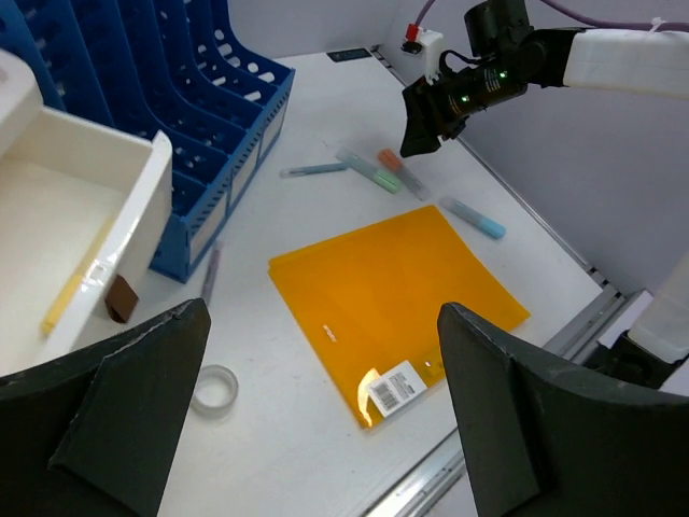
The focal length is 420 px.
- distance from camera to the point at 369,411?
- It's roughly 49.0 centimeters from the lens.
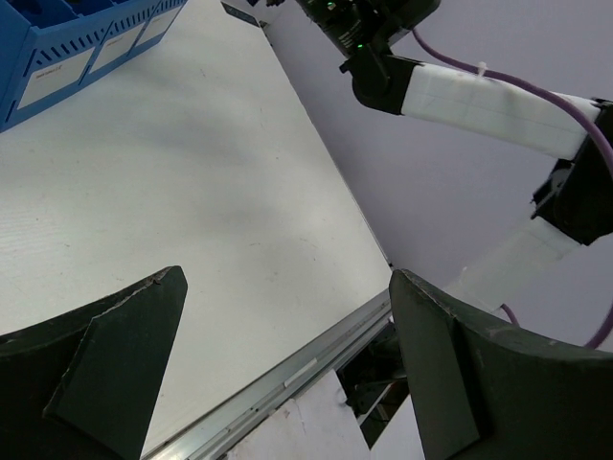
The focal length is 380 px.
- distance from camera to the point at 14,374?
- It's roughly 6.3 centimeters from the lens.
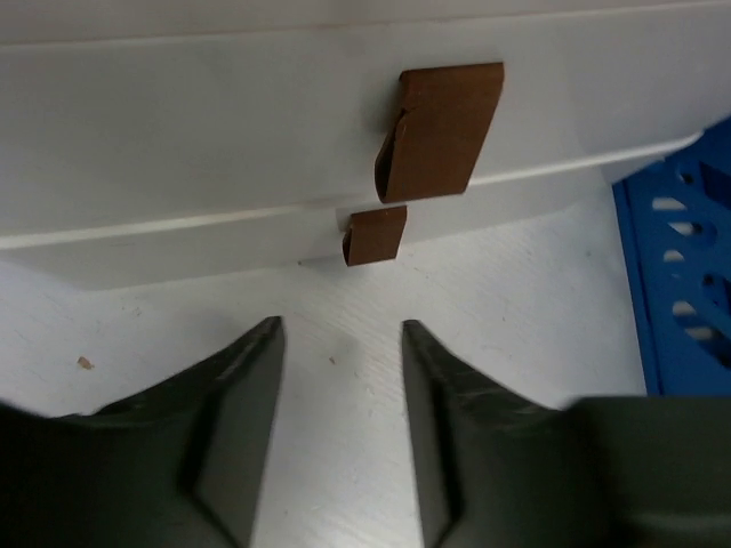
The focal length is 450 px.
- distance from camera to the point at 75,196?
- It's roughly 10.5 centimeters from the lens.
